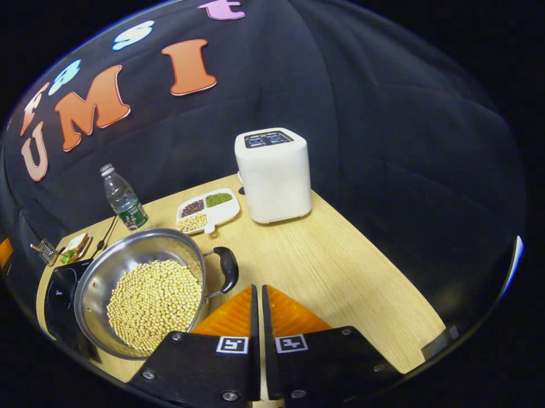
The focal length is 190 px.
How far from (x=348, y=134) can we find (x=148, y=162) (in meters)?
0.761

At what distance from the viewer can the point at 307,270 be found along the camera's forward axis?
23.5cm

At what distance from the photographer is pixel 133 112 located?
39.8cm

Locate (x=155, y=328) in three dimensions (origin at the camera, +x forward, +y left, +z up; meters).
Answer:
(0.143, 0.148, -0.187)

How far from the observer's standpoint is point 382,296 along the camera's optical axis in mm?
171

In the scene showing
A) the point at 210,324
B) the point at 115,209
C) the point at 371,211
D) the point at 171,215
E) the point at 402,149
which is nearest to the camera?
the point at 210,324

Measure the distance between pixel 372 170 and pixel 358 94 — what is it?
1.119 ft

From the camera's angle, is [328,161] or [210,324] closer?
[210,324]

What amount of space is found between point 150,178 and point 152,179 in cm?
1.2

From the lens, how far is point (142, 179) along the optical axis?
20.87 inches

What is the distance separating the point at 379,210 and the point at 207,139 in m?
0.712

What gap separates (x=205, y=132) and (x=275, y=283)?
57.2 cm

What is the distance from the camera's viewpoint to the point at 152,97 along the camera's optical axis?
1.328 ft

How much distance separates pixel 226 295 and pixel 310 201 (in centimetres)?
22.6

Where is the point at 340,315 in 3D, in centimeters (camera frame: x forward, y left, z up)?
(16.4, -8.4, -14.7)

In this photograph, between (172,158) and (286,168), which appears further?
(172,158)

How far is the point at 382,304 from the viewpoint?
0.161 metres

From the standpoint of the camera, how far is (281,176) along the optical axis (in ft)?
0.918

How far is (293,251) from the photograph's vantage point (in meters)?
0.272

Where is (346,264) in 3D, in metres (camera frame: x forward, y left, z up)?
(0.231, -0.108, -0.096)

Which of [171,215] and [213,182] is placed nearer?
[171,215]

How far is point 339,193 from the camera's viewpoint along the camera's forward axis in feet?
2.644

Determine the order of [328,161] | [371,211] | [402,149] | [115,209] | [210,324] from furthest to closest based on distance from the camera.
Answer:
[328,161] > [371,211] > [402,149] > [115,209] > [210,324]
